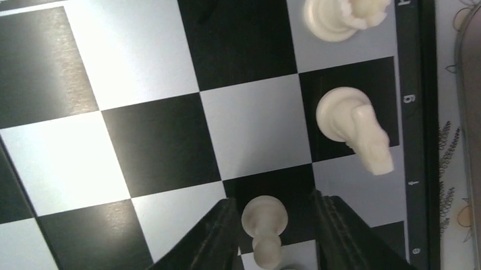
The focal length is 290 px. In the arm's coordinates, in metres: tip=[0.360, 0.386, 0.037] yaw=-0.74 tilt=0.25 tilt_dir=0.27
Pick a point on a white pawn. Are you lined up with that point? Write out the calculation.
White pawn: at (263, 217)
Going straight down, the gripper lands at: (280, 204)
Offset right in the image ≈ -0.007 m
Offset up in the image ≈ -0.003 m
Image right, in the arm's axes = (cos(yaw), sin(yaw)) = (cos(-0.74), sin(-0.74)) = (0.738, -0.674)
Image up, in the arm's axes = (-sin(yaw), cos(yaw)) = (0.674, 0.738)
Move = offset right · image right + offset up · image up = -0.007 · (0.738, -0.674) + (-0.003) · (0.674, 0.738) = (-0.007, 0.003) m
Goal = tip + move = (0.360, 0.386) + (-0.007, 0.003) = (0.353, 0.389) m
Length of the move = √((-0.007)² + 0.003²) = 0.008 m
Lined up (within 0.02 m)? 0.008 < 0.02, so yes
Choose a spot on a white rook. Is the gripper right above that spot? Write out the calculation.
White rook: at (343, 7)
Going straight down, the gripper lands at: (280, 204)
Offset right in the image ≈ 0.011 m
Offset up in the image ≈ 0.062 m
Image right, in the arm's axes = (cos(yaw), sin(yaw)) = (cos(-0.74), sin(-0.74)) = (0.738, -0.674)
Image up, in the arm's axes = (-sin(yaw), cos(yaw)) = (0.674, 0.738)
Move = offset right · image right + offset up · image up = 0.011 · (0.738, -0.674) + 0.062 · (0.674, 0.738) = (0.050, 0.038) m
Goal = tip + move = (0.360, 0.386) + (0.050, 0.038) = (0.410, 0.424) m
Length of the move = √(0.050² + 0.038²) = 0.063 m
Lined up (within 0.02 m)? 0.063 ≥ 0.02, so no
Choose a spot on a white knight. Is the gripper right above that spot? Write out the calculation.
White knight: at (357, 124)
Going straight down, the gripper lands at: (280, 204)
Offset right in the image ≈ 0.017 m
Offset up in the image ≈ 0.035 m
Image right, in the arm's axes = (cos(yaw), sin(yaw)) = (cos(-0.74), sin(-0.74)) = (0.738, -0.674)
Image up, in the arm's axes = (-sin(yaw), cos(yaw)) = (0.674, 0.738)
Move = offset right · image right + offset up · image up = 0.017 · (0.738, -0.674) + 0.035 · (0.674, 0.738) = (0.036, 0.014) m
Goal = tip + move = (0.360, 0.386) + (0.036, 0.014) = (0.396, 0.400) m
Length of the move = √(0.036² + 0.014²) = 0.039 m
Lined up (within 0.02 m)? 0.039 ≥ 0.02, so no
